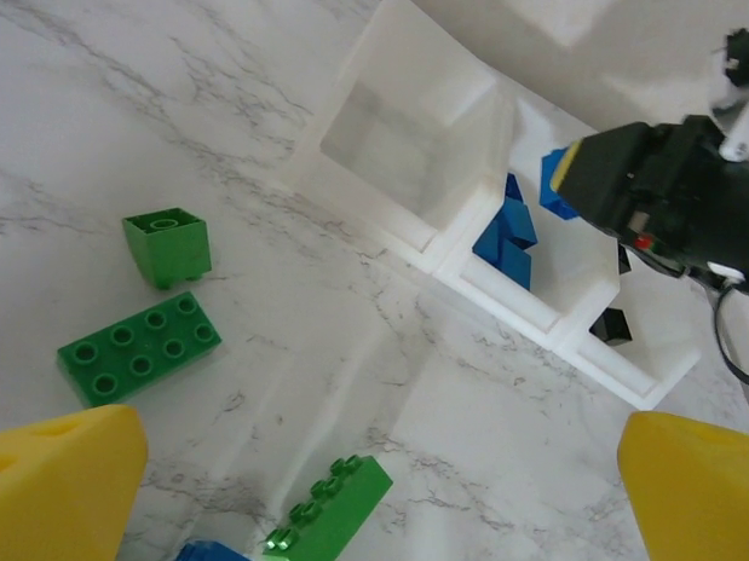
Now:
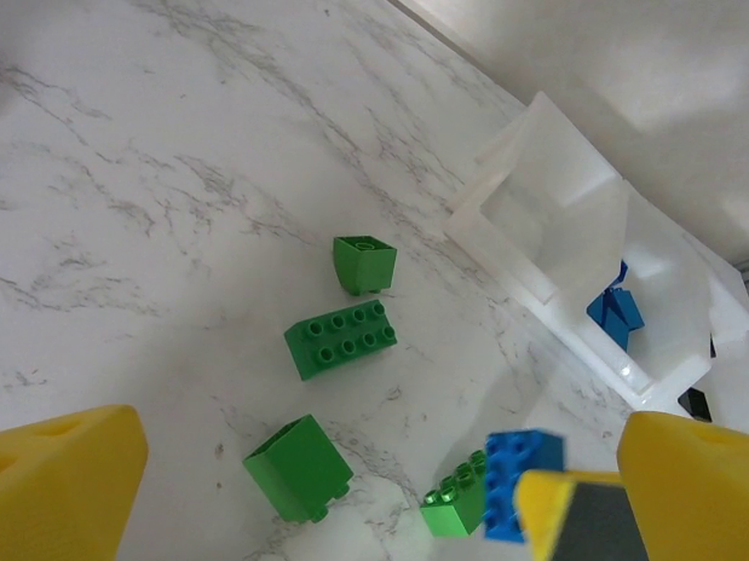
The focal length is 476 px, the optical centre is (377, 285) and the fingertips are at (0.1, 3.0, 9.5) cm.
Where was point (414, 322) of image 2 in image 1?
[258, 304]
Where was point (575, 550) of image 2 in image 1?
out of view
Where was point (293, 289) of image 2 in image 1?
[67, 299]
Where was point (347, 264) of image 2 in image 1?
[142, 251]
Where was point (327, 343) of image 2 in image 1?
[106, 369]
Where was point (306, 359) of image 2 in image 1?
[82, 394]
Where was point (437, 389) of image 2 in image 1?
[295, 382]
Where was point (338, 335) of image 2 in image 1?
[124, 353]
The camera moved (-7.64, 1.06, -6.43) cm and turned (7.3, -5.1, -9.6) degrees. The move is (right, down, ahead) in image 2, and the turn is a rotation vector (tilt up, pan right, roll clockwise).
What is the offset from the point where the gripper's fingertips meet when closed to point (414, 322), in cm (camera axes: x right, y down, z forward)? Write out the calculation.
Same point in image 1: (258, 304)
Lens distortion: small
With the camera's turn undone = (258, 304) rotated by (-7.3, 5.1, 9.6) degrees = (294, 348)
Disparity in x = 294 − 414 = -120 px
Pixels from centre = 294 − 377 = -83 px
Depth = (focal length × move right − pixels from centre × move ahead) ÷ disparity = (476 × (-7.64) − (-83) × (-6.43)) ÷ (-120) = (-3636.64 − 533.69) ÷ (-120) = -4170.33 ÷ (-120) = 34.8 cm
Right of the camera = (x − centre x) × depth ÷ focal length = (414 − 377) × 34.8 ÷ 476 = 2.7 cm
Down from the camera = (y − centre y) × depth ÷ focal length = (322 − 285) × 34.8 ÷ 476 = 2.7 cm
Offset = (right, down, depth) − fingertips = (2.7, 2.7, 34.8) − (0.1, 3.0, 9.5) = (2.6, -0.3, 25.3) cm
If I closed now, would that point be between the fingertips? no
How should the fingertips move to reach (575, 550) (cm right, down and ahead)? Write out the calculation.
Same point in image 1: out of view, so can't triangulate
Depth ≈ 16.0 cm
Right of the camera ≈ 6.8 cm
Down from the camera ≈ 9.0 cm
Offset = (right, down, depth) − fingertips = (6.8, 9.0, 16.0) − (0.1, 3.0, 9.5) = (6.7, 6.0, 6.5) cm
If I closed now, would that point be between the fingertips? no
